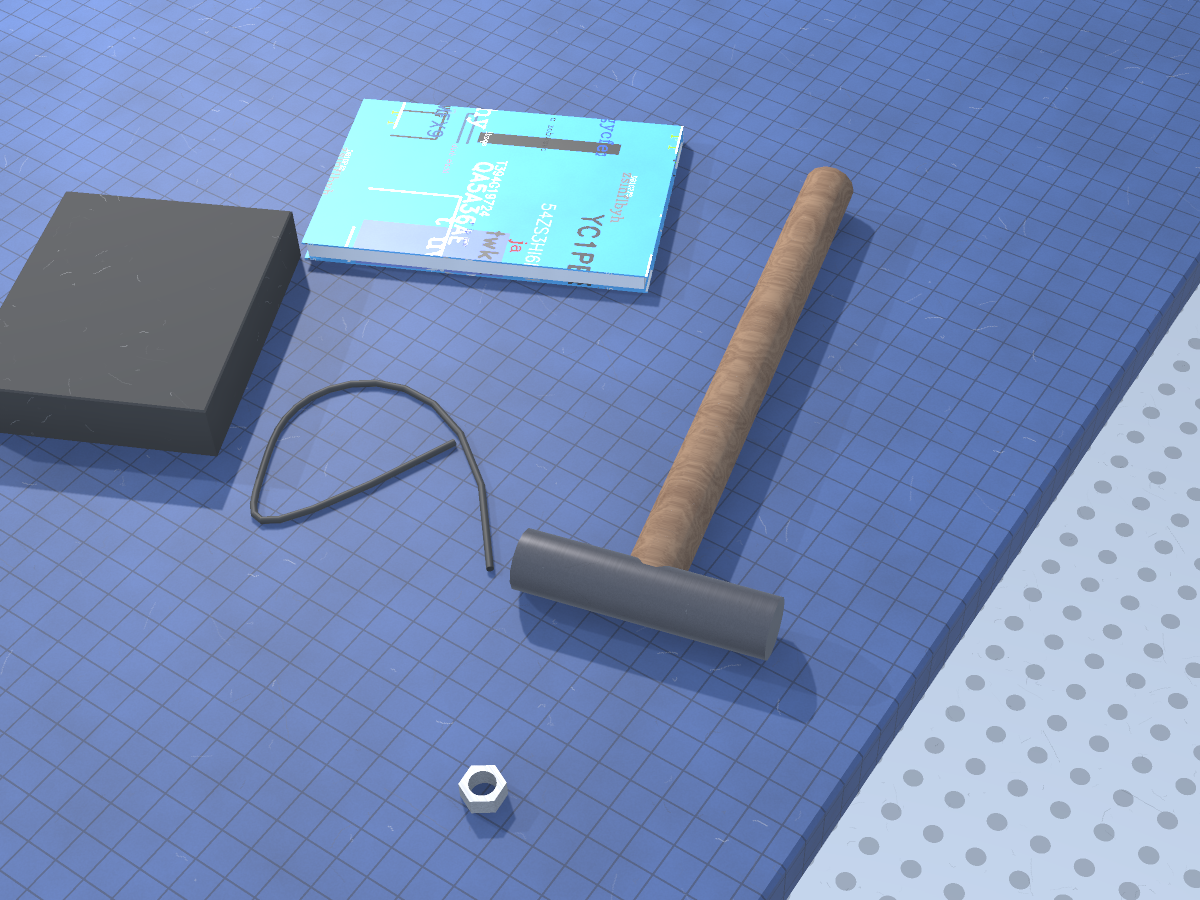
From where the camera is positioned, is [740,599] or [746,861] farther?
[740,599]

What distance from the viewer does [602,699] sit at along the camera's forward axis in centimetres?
73.7

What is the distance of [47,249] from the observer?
34.91 inches

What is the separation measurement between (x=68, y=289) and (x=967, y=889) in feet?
3.078

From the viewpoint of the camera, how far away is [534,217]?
3.021ft

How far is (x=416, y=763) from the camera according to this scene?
71.9 centimetres

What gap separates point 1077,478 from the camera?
1787 millimetres

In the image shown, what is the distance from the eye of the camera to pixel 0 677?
753mm

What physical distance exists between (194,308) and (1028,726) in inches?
38.52

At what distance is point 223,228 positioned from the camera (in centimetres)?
89.3

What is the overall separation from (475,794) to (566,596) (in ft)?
0.314

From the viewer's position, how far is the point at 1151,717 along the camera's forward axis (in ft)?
5.248

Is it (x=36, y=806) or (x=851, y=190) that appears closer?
(x=36, y=806)

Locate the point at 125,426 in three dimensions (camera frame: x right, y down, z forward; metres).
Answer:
(-0.213, -0.011, 0.827)

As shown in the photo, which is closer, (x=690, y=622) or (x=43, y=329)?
(x=690, y=622)

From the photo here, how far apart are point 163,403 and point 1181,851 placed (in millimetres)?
1028

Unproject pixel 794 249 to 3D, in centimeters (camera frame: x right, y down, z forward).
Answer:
(9.3, -9.5, 87.7)

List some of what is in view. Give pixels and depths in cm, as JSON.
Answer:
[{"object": "book", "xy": [499, 195], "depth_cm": 93.3}, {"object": "nut", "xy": [480, 777], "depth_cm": 70.9}]
